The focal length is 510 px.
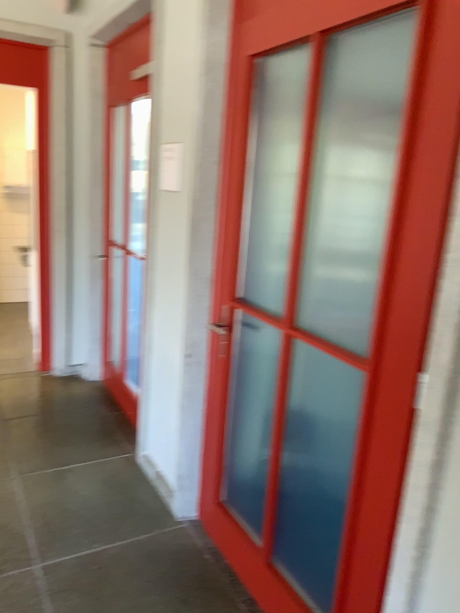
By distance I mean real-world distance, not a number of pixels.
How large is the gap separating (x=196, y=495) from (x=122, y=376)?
1413mm

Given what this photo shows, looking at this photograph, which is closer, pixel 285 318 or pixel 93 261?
pixel 285 318

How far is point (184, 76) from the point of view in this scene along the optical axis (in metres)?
2.21

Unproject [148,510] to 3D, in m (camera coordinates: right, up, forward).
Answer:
(-0.38, -1.00, 2.41)

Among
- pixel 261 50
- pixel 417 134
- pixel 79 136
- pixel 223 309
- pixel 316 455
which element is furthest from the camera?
pixel 79 136

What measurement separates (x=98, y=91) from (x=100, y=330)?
5.52ft

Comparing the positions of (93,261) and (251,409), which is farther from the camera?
(93,261)

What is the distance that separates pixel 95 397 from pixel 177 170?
6.37 feet

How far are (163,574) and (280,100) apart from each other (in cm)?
196

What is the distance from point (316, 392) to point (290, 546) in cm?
59

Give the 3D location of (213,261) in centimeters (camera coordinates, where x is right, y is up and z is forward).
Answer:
(-6, 16, 208)

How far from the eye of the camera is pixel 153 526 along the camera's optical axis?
7.54 ft

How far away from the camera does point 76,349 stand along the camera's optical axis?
13.4 feet

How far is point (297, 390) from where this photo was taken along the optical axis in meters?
1.72

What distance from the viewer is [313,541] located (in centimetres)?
165

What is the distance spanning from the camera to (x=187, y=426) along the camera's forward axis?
2.32 metres

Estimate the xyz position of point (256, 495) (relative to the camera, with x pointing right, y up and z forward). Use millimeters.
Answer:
(132, -951, 2467)

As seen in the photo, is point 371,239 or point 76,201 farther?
point 76,201

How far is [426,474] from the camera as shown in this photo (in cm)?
108

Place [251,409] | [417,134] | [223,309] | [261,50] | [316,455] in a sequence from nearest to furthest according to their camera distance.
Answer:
[417,134]
[316,455]
[261,50]
[223,309]
[251,409]

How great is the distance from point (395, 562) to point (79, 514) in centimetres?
163

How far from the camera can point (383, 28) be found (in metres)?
1.53

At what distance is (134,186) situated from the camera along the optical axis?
343cm
